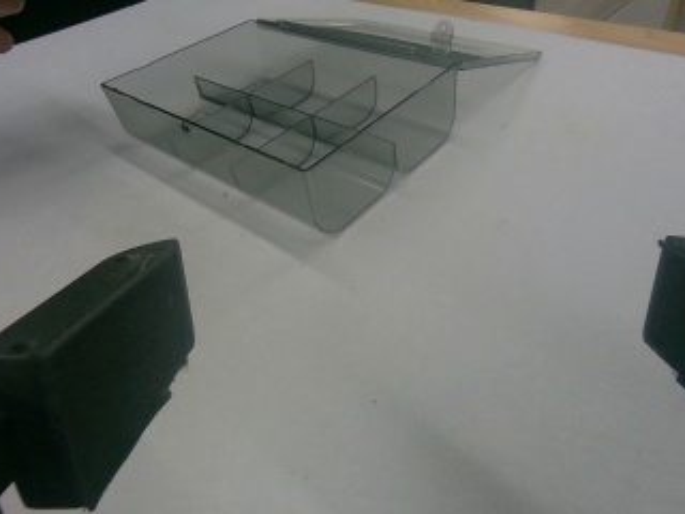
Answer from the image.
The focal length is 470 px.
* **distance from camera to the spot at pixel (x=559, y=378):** 0.162 meters.
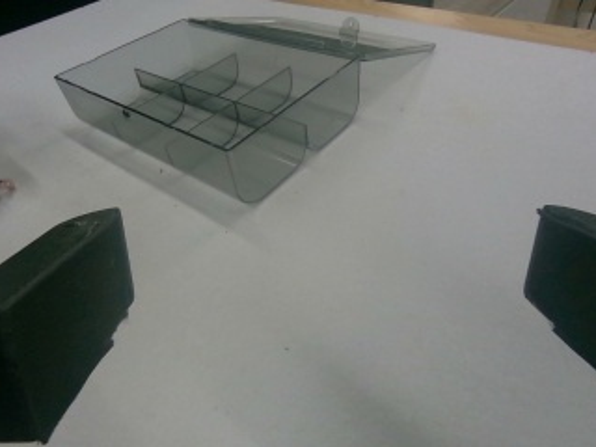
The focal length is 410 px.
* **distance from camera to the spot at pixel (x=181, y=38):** 0.354 meters.
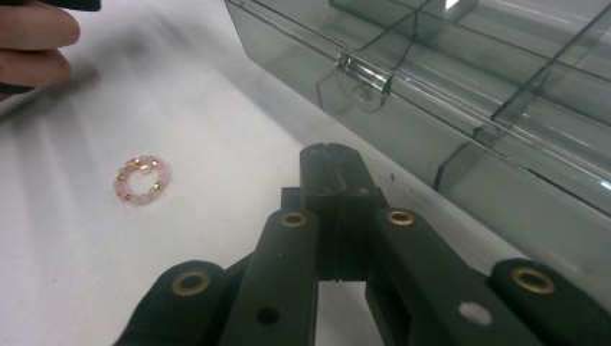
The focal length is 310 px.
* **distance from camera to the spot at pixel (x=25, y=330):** 0.119 meters.
